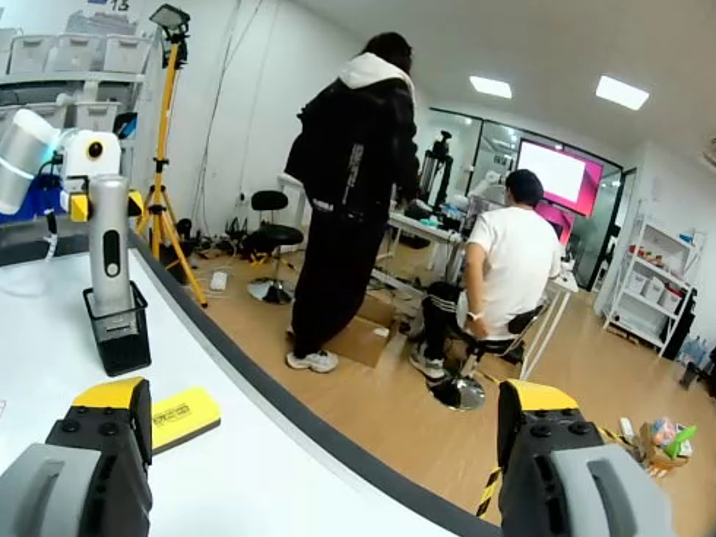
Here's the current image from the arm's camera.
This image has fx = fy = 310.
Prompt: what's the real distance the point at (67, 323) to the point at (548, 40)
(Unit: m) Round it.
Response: They're about 3.74 m apart.

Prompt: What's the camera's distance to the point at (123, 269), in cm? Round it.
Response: About 28 cm from the camera.

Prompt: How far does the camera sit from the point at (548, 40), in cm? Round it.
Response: The camera is 198 cm from the point at (548, 40).

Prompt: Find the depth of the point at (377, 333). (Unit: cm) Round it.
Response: About 159 cm from the camera.

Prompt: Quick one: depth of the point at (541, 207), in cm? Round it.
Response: That's 185 cm.

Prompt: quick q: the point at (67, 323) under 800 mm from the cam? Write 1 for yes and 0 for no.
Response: 1

